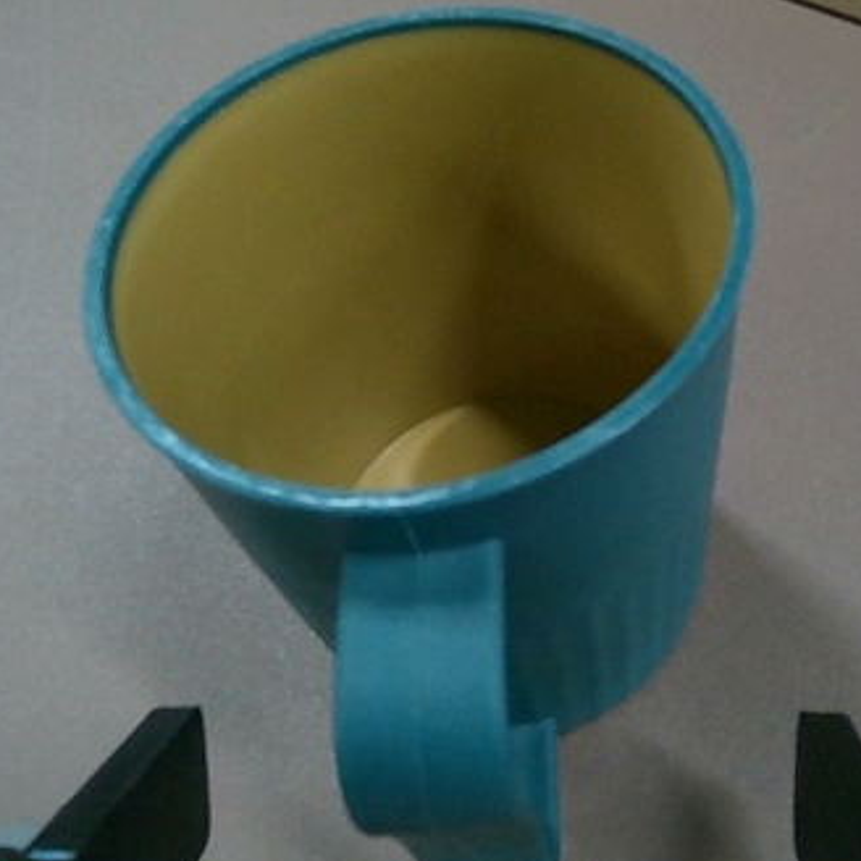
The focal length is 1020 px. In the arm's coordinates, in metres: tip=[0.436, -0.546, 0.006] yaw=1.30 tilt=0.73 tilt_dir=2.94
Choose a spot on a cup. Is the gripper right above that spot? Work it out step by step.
Cup: at (610, 534)
Going straight down, the gripper lands at: (500, 771)
Offset right in the image ≈ 0.020 m
Offset up in the image ≈ 0.009 m
Image right, in the arm's axes = (cos(yaw), sin(yaw)) = (cos(1.30), sin(1.30)) = (0.267, 0.964)
Image up, in the arm's axes = (-sin(yaw), cos(yaw)) = (-0.964, 0.267)
Move = offset right * image right + offset up * image up = 0.020 * (0.267, 0.964) + 0.009 * (-0.964, 0.267) = (-0.003, 0.022) m
Goal = tip + move = (0.436, -0.546) + (-0.003, 0.022) = (0.433, -0.524) m
Length of the move = sqrt((-0.003)^2 + 0.022^2) = 0.022 m
Lined up (within 0.02 m)? 0.022 >= 0.02, so no
